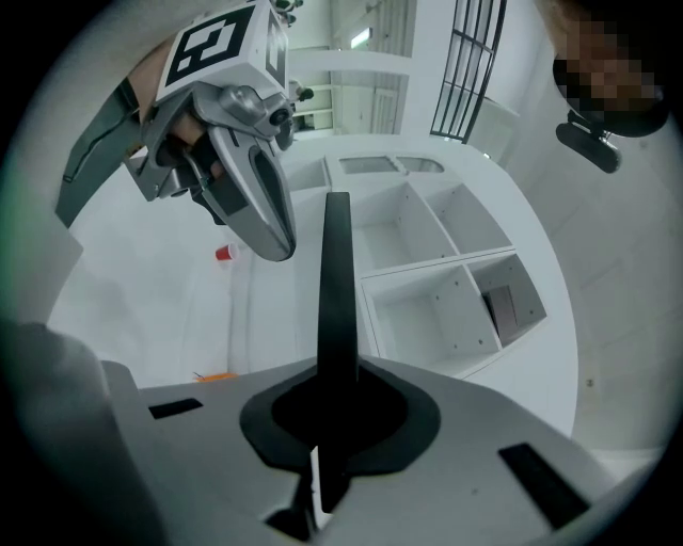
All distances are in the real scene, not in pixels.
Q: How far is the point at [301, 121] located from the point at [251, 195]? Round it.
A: 6.58 metres
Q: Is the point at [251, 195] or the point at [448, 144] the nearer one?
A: the point at [251, 195]
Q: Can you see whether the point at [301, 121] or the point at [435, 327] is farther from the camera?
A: the point at [301, 121]
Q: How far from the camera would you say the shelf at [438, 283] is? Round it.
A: 0.52 metres
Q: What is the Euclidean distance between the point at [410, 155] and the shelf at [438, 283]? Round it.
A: 0.73 metres
